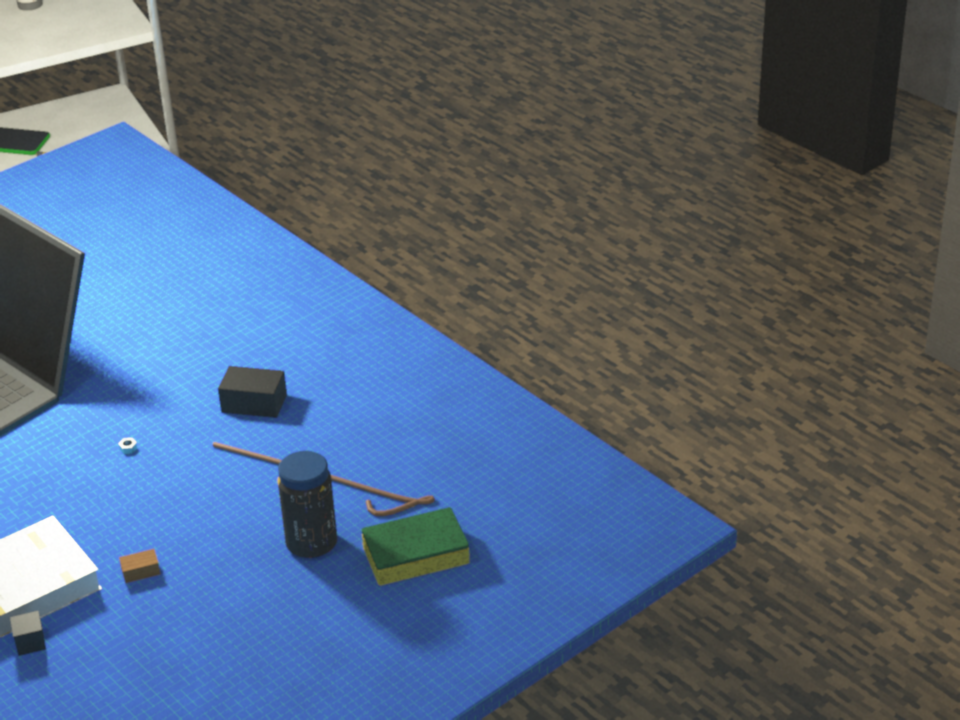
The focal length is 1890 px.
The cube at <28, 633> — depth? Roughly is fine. 208 centimetres.
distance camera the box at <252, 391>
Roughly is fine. Somewhere near 240 centimetres.
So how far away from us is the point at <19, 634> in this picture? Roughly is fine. I'd say 208 centimetres.
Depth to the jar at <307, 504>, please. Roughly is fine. The camera is 215 centimetres from the jar at <307, 504>.
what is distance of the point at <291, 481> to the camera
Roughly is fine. About 214 centimetres.
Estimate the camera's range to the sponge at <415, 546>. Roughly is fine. That's 218 centimetres.
